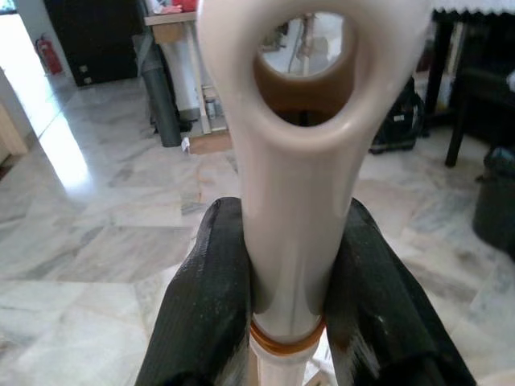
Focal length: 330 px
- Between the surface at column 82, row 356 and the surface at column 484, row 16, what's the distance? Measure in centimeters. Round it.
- Best guess: 176 cm.
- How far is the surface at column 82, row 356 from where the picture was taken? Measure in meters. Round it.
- The depth is 0.89 m.
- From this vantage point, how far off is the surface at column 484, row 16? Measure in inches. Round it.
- It's about 49 in away.
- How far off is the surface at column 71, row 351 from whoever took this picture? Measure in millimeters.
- About 904 mm from the camera.
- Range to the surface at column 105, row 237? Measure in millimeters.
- I'd say 1292 mm.
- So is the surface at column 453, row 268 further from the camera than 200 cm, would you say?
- No
